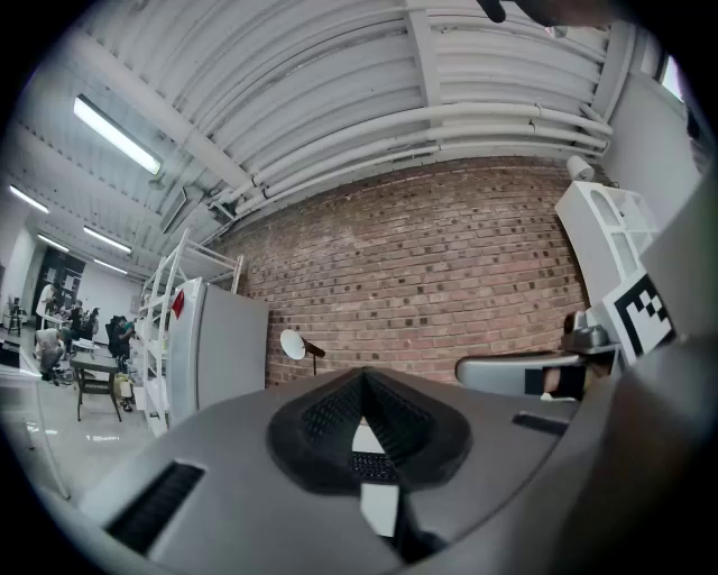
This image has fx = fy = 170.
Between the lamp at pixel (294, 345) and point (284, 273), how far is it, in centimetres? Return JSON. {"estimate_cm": 73.5}
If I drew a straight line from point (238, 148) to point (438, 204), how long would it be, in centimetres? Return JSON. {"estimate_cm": 187.5}
